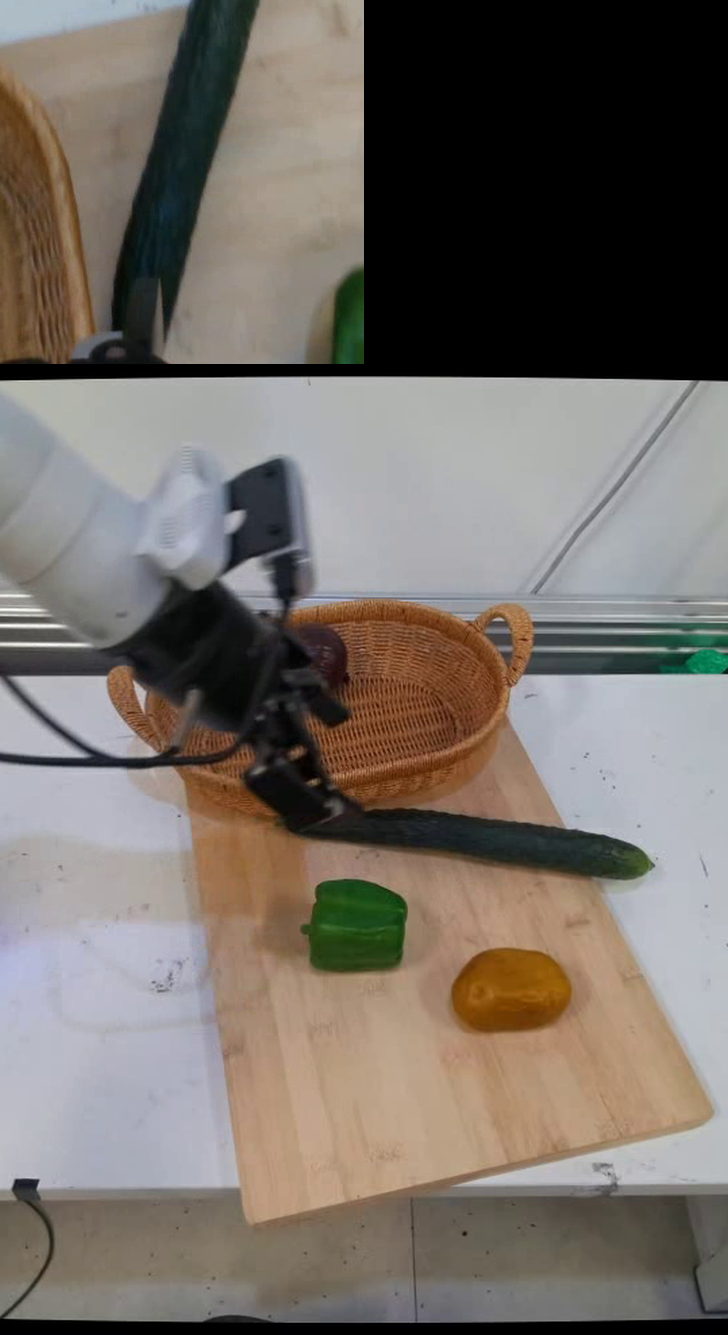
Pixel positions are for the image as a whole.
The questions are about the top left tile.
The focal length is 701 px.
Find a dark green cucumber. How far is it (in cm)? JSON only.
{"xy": [196, 129], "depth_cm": 38.9}
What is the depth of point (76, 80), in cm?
44.9
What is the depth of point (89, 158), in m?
0.430
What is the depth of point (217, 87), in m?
0.396
